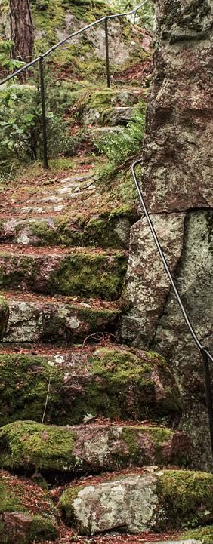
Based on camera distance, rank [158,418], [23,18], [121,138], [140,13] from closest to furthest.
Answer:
[158,418]
[121,138]
[23,18]
[140,13]

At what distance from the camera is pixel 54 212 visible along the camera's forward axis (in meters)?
6.37

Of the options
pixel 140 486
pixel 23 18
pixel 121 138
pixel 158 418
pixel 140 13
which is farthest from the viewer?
pixel 140 13

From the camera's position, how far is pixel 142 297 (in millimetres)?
5277

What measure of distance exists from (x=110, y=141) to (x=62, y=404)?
2703 mm

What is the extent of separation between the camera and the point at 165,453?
4.33 metres

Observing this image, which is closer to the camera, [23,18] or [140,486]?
[140,486]

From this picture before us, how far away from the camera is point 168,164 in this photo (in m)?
5.25

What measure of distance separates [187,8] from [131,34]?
21.8 ft

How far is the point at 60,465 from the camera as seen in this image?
4.17m

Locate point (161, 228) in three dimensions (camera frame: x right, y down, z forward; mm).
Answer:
(407, -328, 5273)

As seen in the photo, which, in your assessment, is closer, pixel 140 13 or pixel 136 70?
pixel 136 70

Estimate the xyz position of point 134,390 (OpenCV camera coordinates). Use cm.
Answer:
(18, 77, 475)

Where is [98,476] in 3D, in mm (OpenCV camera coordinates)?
(-48, 1165, 4201)

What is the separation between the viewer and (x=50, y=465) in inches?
163

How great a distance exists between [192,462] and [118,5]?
1561 cm

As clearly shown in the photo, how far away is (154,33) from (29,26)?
4.59 metres

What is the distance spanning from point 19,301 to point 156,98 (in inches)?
71.9

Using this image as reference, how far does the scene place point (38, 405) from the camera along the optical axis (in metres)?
4.59

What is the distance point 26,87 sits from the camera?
8.15 meters

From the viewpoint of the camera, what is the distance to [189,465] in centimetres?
446

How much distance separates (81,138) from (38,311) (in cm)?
373

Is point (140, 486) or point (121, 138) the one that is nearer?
point (140, 486)
